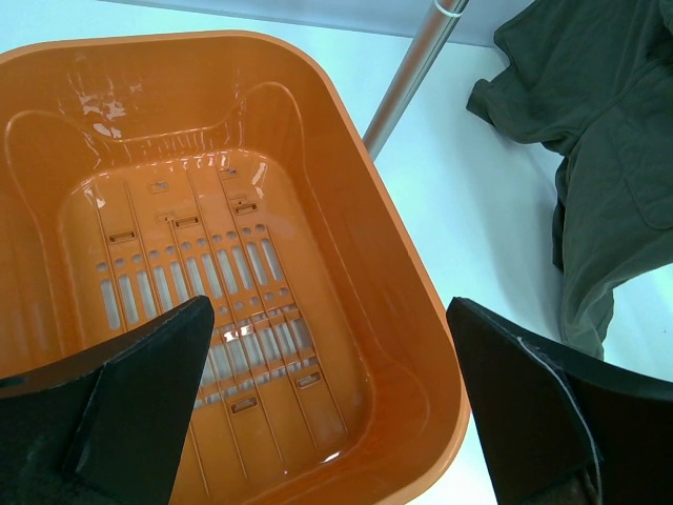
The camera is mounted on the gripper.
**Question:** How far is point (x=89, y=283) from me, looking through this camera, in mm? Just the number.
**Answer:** 384

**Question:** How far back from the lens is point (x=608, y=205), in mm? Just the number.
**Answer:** 432

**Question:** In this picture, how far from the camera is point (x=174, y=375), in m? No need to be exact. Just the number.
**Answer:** 0.11

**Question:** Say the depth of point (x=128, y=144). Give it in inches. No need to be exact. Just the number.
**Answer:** 16

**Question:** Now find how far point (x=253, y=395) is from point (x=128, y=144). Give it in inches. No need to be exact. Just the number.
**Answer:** 11

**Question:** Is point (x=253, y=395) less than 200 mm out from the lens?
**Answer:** no

